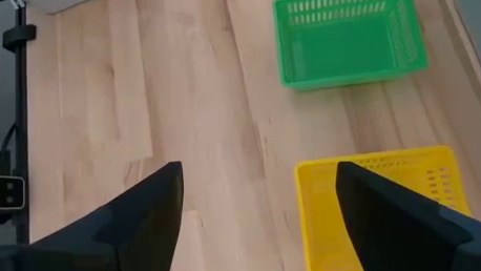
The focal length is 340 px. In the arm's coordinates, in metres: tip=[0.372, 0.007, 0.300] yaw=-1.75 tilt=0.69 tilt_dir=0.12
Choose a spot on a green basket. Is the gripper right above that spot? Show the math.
Green basket: at (351, 43)
Spot straight below the gripper: (302, 206)
Offset right in the image ≈ 0.069 m
Offset up in the image ≈ 0.202 m
Image right, in the arm's axes = (cos(yaw), sin(yaw)) = (cos(-1.75), sin(-1.75)) = (-0.178, -0.984)
Image up, in the arm's axes = (-sin(yaw), cos(yaw)) = (0.984, -0.178)
Move = offset right × image right + offset up × image up = 0.069 × (-0.178, -0.984) + 0.202 × (0.984, -0.178) = (0.186, -0.104) m
Goal = tip + move = (0.372, 0.007) + (0.186, -0.104) = (0.558, -0.097) m
Distance to move = √(0.186² + (-0.104)²) = 0.213 m
Lined up (within 0.02 m)? 0.213 ≥ 0.02, so no
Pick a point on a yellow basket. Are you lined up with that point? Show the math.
Yellow basket: at (422, 169)
Spot straight below the gripper: (302, 206)
Offset right in the image ≈ 0.130 m
Offset up in the image ≈ 0.041 m
Image right, in the arm's axes = (cos(yaw), sin(yaw)) = (cos(-1.75), sin(-1.75)) = (-0.178, -0.984)
Image up, in the arm's axes = (-sin(yaw), cos(yaw)) = (0.984, -0.178)
Move = offset right × image right + offset up × image up = 0.130 × (-0.178, -0.984) + 0.041 × (0.984, -0.178) = (0.017, -0.135) m
Goal = tip + move = (0.372, 0.007) + (0.017, -0.135) = (0.389, -0.128) m
Distance to move = √(0.017² + (-0.135)²) = 0.136 m
Lined up (within 0.02 m)? 0.136 ≥ 0.02, so no
